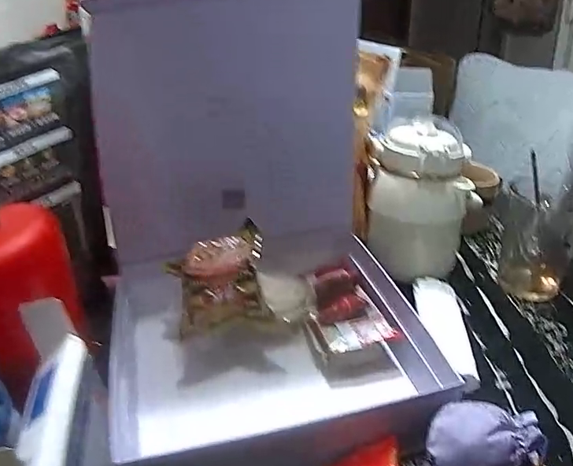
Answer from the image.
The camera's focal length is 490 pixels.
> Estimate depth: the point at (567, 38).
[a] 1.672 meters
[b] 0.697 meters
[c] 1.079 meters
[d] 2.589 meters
a
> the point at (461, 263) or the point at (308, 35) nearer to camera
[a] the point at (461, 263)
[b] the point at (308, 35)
b
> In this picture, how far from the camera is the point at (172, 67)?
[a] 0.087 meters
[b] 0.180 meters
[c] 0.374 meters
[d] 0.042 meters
c
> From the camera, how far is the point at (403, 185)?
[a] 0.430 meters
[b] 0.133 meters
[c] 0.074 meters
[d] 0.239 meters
a
